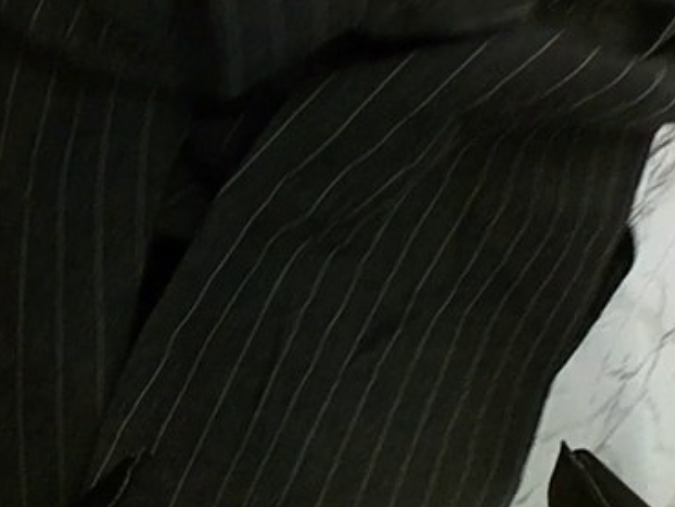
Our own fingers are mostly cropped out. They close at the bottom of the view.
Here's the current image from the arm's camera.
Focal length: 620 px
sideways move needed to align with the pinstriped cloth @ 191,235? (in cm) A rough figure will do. left 5 cm
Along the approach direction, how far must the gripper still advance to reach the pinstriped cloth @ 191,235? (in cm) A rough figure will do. 9 cm
